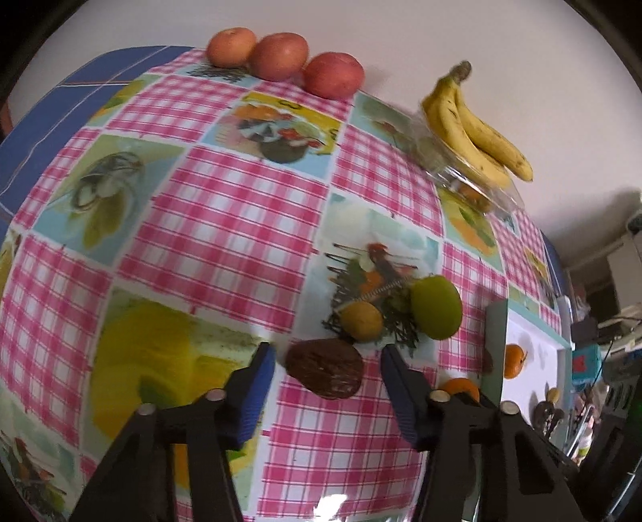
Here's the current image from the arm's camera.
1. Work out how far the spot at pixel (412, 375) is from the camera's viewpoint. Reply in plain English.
Close to 8.8 cm.
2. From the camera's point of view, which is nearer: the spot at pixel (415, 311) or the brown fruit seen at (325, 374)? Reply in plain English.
The brown fruit seen at (325, 374), I think.
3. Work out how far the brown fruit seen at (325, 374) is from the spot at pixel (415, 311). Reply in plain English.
~8.6 cm
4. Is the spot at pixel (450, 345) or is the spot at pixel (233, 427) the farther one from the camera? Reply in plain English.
the spot at pixel (450, 345)
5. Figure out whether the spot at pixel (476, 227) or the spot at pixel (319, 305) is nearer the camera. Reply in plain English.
The spot at pixel (319, 305) is nearer.
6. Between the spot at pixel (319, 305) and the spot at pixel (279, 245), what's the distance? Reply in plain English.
That's roughly 4.9 cm.
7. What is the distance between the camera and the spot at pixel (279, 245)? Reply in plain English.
16.4 cm or so.
